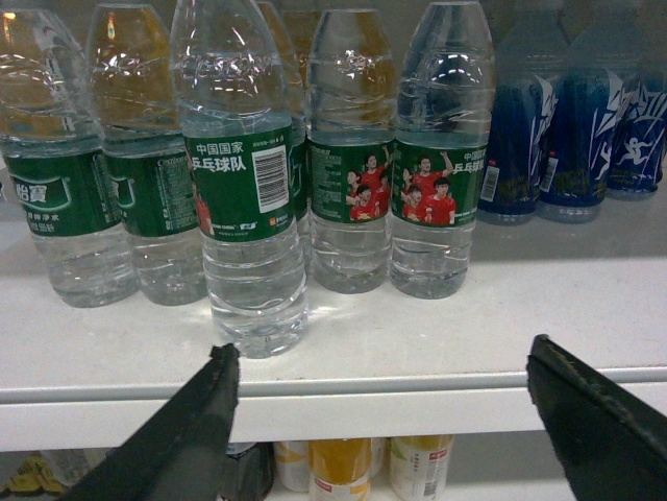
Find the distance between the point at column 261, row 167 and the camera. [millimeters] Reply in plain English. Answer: The range from the camera to the point at column 261, row 167 is 204 millimeters.
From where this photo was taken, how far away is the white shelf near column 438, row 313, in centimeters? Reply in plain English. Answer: In camera coordinates, the white shelf near column 438, row 313 has a depth of 30.5 centimeters.
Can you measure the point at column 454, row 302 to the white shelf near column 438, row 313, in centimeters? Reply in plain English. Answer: The estimated distance from the white shelf near column 438, row 313 to the point at column 454, row 302 is 2.2 centimeters.
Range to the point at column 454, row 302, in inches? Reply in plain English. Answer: In this image, the depth of the point at column 454, row 302 is roughly 12.5 inches.
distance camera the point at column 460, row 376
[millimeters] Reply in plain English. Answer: The z-distance from the camera to the point at column 460, row 376 is 252 millimeters.
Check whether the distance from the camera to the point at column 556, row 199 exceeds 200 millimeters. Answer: Yes
